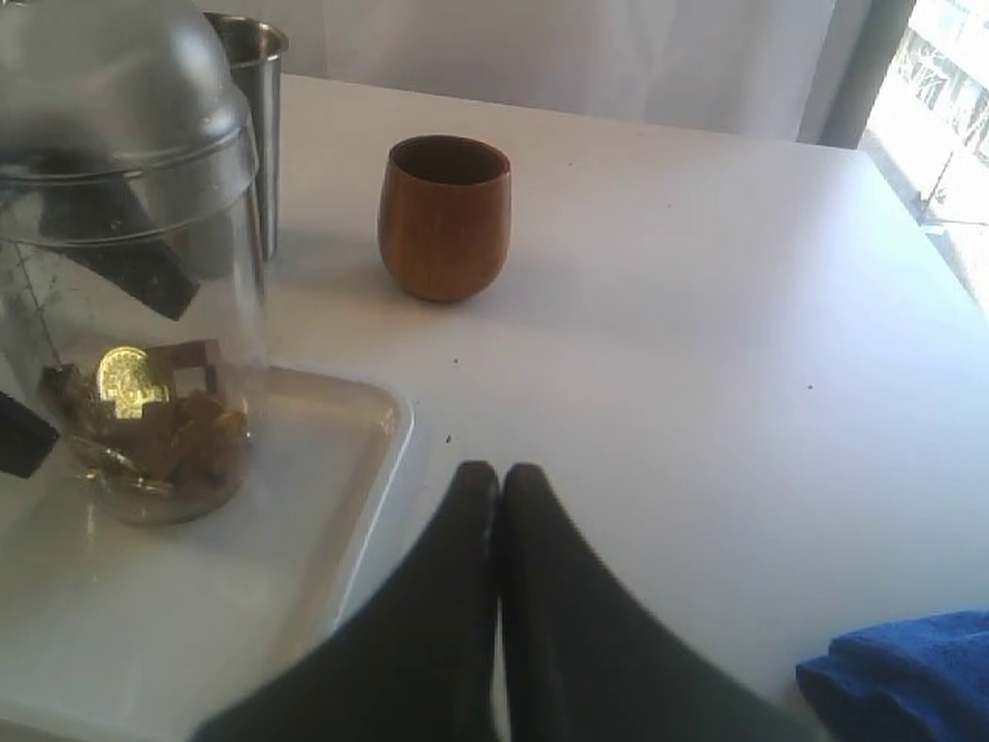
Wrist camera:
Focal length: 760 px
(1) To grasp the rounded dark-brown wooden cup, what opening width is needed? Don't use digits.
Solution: seven centimetres
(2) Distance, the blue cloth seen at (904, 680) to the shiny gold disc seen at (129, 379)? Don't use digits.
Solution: twenty-seven centimetres
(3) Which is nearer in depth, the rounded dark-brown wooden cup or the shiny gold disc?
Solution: the shiny gold disc
